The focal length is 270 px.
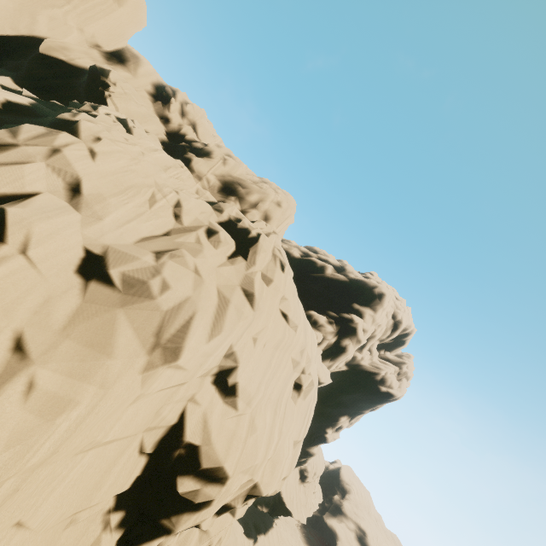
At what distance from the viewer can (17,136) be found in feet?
31.0

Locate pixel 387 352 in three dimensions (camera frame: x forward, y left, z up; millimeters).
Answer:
(42531, -17876, -12427)

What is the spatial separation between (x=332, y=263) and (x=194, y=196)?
22.2m

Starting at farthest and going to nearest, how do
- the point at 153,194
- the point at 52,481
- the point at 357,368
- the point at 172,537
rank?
1. the point at 357,368
2. the point at 153,194
3. the point at 172,537
4. the point at 52,481

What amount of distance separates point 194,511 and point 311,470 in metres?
49.2

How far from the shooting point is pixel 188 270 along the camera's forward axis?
35.1ft

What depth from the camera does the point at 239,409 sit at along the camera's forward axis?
11156mm

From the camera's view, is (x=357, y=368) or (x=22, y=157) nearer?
(x=22, y=157)

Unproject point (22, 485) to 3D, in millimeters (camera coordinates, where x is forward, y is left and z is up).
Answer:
(5645, 5177, -4401)

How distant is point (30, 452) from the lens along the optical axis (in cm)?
538

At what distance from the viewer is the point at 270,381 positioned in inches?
507

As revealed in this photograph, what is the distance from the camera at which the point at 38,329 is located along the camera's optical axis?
267 inches

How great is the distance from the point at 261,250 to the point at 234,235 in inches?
77.7

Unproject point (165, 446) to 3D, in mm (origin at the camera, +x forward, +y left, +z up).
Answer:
(9469, 3743, -6022)

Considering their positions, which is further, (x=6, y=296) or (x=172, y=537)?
(x=172, y=537)

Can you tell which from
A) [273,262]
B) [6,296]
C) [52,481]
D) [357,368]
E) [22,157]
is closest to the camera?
[52,481]

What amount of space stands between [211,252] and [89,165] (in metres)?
5.64

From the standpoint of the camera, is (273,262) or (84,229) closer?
(84,229)

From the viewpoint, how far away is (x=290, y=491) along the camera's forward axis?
43.5m

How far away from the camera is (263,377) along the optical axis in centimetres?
1226

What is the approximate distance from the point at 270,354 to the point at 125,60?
3104 centimetres

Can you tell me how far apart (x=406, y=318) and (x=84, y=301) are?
4088cm

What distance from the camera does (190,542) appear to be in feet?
36.0
